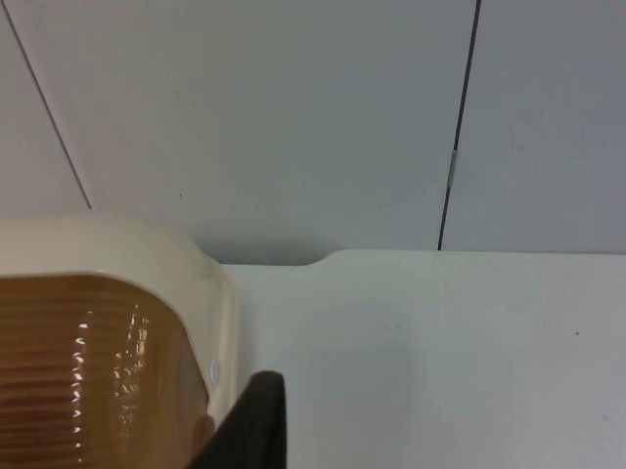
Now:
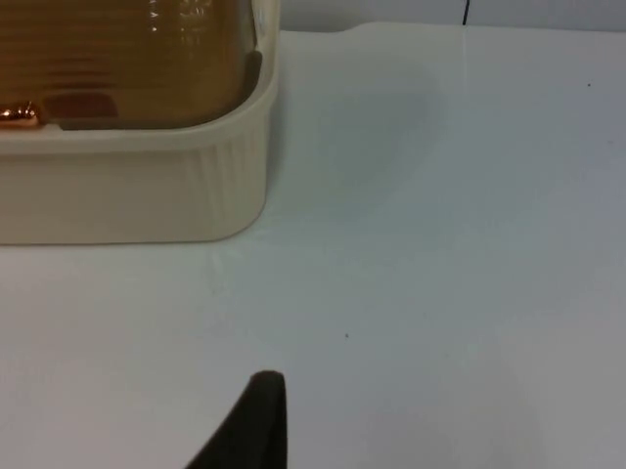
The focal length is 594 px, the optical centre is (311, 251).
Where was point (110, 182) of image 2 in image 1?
out of view
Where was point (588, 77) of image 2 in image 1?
[574, 323]
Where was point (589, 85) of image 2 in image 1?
[576, 335]
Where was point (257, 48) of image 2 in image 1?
[209, 411]
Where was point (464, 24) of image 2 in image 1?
[440, 249]
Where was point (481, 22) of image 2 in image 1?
[457, 249]
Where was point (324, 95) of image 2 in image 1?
[295, 357]
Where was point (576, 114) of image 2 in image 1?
[566, 380]
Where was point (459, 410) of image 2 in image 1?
out of view
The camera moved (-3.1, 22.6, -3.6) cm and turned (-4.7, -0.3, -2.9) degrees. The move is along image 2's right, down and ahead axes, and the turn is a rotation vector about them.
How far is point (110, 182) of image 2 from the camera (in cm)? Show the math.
In image 1: out of view, so can't triangulate
Depth: about 43.2 cm
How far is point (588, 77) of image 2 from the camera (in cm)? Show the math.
In image 1: (574, 323)
Lens distortion: small
Corrected for the turn = (574, 323) rotated by (4.7, 0.3, 2.9) degrees = (573, 287)
Disparity in y = 287 - 77 = 210 px
Pixels from centre = 287 - 251 = 36 px
Depth = (focal length * move down - pixels from centre * move ahead) / disparity = (594 * 22.6 - 36 * (-3.6)) / 210 = (13424.4 - (-129.6)) / 210 = 13554 / 210 = 64.5 cm
